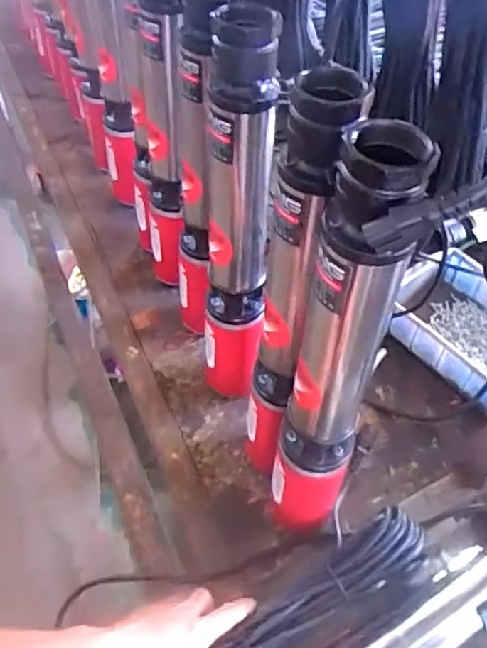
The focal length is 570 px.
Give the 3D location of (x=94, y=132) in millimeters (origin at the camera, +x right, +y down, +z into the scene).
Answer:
(-286, -371, 1067)

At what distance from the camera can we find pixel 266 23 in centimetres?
43.3

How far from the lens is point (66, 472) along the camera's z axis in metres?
1.68

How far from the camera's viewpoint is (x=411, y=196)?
32.2cm

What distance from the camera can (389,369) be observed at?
879 millimetres

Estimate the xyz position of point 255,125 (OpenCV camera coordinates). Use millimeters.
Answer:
(11, -176, 484)

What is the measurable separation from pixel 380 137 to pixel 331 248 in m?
0.08

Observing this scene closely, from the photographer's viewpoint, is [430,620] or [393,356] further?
[393,356]

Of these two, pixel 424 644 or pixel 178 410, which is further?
pixel 178 410

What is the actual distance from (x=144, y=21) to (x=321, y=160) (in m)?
0.35

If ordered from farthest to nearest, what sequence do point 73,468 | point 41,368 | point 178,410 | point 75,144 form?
point 41,368 > point 73,468 > point 75,144 > point 178,410

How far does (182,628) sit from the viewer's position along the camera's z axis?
0.56 meters

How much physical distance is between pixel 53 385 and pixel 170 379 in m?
1.12

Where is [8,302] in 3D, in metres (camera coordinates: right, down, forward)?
(-0.869, -0.088, 2.152)

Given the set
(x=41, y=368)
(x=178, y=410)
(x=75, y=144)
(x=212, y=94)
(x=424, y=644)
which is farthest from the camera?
(x=41, y=368)

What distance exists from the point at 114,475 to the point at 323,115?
0.56m

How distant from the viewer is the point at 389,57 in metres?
0.61

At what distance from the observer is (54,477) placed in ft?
5.54

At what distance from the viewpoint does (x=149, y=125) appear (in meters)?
0.72

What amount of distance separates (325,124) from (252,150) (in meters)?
0.15

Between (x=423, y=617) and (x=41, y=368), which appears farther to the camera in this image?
(x=41, y=368)

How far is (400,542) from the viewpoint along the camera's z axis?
0.66 meters

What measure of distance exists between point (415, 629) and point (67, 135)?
105.6 cm
